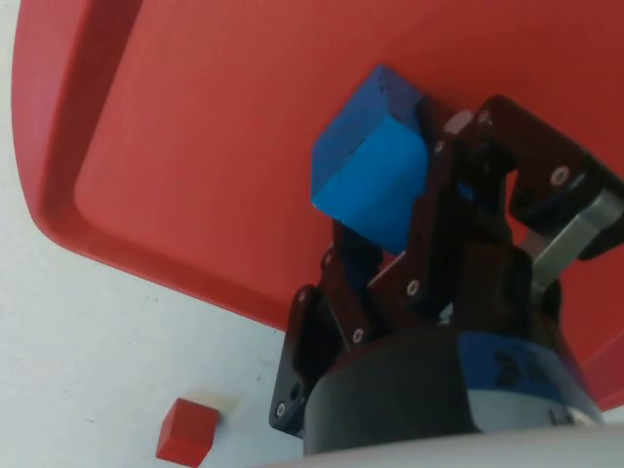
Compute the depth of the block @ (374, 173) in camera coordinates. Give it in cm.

21.9

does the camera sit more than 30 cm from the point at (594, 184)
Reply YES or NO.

NO

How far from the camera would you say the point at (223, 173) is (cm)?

29.2

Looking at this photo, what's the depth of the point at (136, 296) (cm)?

34.4

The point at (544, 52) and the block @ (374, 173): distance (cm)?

10.3

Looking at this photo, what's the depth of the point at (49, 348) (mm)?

369

